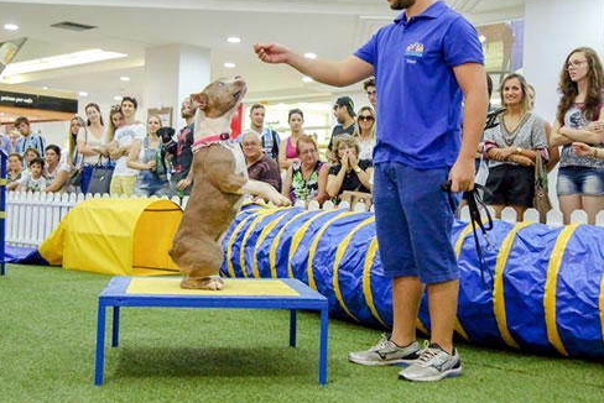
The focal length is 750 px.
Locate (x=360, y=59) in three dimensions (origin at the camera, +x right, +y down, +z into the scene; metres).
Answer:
(0.26, -0.62, 3.30)

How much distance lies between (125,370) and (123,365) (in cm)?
9

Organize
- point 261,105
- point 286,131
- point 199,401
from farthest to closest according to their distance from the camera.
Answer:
1. point 286,131
2. point 261,105
3. point 199,401

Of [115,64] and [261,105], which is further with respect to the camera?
[115,64]

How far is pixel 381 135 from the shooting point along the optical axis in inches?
122

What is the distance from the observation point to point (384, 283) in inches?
150

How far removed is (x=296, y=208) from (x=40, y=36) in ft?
29.2

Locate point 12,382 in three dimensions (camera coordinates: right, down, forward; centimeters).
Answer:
(-102, 64, 267)

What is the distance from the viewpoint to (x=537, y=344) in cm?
340

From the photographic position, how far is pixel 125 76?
707 inches

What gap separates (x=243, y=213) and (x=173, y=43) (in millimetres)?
7969

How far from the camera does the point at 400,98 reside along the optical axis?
118 inches

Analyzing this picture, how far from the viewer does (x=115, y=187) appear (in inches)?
314

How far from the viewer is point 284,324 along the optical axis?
415 cm

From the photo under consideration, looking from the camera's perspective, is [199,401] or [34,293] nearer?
[199,401]

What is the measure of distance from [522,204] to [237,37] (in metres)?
8.18

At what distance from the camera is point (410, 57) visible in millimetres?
2963

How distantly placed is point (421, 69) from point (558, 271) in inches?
44.7

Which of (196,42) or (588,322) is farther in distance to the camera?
(196,42)

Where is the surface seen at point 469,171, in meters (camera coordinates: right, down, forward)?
(0.62, -0.11, 2.80)

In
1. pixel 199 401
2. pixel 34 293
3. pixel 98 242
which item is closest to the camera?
pixel 199 401

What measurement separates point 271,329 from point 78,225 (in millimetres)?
3244

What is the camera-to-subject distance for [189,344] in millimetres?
3485
